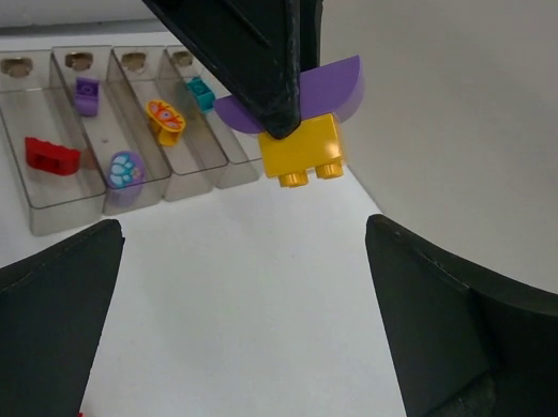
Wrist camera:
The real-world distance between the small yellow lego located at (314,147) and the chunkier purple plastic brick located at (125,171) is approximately 15 inches.
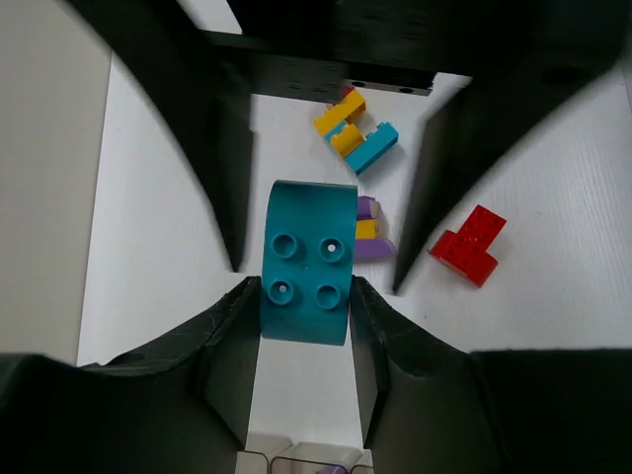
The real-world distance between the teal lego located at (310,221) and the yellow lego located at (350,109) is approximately 13 inches.
